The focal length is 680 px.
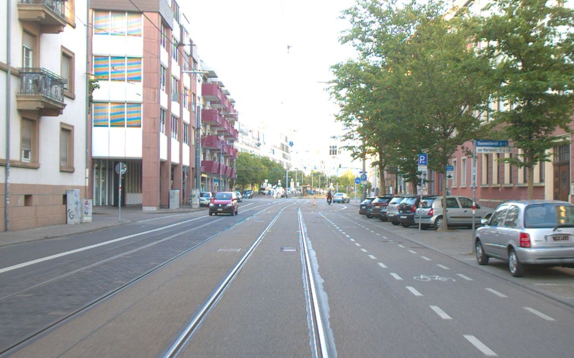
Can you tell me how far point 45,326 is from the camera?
25.9 ft

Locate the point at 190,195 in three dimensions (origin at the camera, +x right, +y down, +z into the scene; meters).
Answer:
(-9.84, 1.62, 69.18)

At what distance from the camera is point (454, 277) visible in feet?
41.7

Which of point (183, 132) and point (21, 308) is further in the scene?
point (183, 132)

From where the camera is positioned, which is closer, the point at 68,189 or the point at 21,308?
the point at 21,308

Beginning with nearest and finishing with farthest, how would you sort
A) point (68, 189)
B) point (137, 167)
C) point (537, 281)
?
1. point (537, 281)
2. point (68, 189)
3. point (137, 167)

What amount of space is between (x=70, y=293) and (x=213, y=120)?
67223 millimetres

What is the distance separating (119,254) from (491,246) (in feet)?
29.4

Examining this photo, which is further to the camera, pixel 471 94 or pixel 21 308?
pixel 471 94

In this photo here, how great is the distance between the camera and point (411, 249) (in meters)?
19.3

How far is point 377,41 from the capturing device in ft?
116

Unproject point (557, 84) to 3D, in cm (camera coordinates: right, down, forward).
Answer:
(623, -208, 1534)

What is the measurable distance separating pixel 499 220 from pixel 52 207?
20.4m

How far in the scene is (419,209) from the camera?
95.9 ft

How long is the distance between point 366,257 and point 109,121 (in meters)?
39.6

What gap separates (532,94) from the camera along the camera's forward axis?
675 inches

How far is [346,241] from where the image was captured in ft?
69.7

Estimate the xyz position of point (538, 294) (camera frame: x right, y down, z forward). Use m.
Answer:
(4.02, 1.76, 10.61)

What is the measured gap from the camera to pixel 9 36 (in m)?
24.5

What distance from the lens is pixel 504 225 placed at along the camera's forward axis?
14.0m

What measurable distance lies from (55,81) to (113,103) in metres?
25.8

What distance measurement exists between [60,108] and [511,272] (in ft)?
66.0

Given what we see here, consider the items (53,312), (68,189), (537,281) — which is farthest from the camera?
(68,189)
